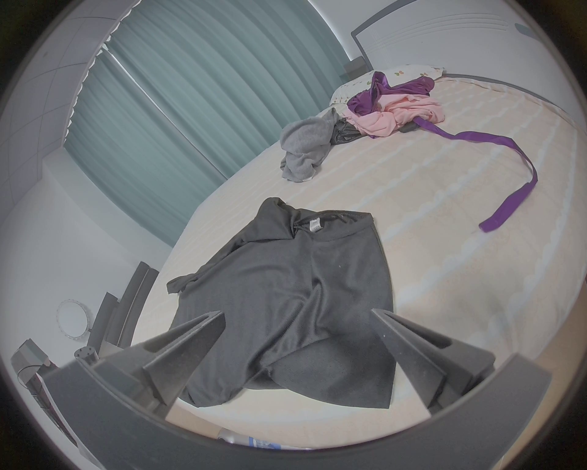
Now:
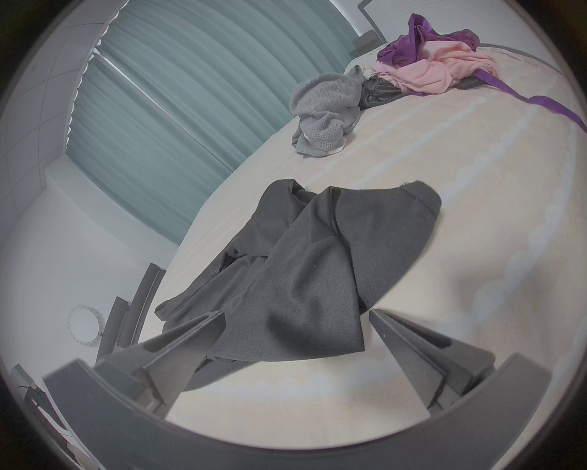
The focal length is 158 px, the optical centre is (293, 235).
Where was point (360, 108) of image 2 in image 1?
[331, 144]
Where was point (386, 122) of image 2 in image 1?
[341, 161]
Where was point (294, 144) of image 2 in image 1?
[282, 168]
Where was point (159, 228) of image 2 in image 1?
[151, 228]
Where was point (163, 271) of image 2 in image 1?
[153, 269]
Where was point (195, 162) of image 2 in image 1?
[192, 168]
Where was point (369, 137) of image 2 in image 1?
[328, 171]
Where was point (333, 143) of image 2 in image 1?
[305, 174]
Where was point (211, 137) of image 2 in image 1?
[208, 146]
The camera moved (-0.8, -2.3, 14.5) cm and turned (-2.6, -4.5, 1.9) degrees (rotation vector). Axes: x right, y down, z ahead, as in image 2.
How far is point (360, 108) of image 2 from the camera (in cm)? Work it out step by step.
Same point in image 1: (331, 144)
Lens distortion: too large to triangulate
Depth by eye ≈ 28.4 cm
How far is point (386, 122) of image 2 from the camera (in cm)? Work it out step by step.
Same point in image 1: (341, 161)
Lens distortion: too large to triangulate
Depth by eye ≈ 19.8 cm
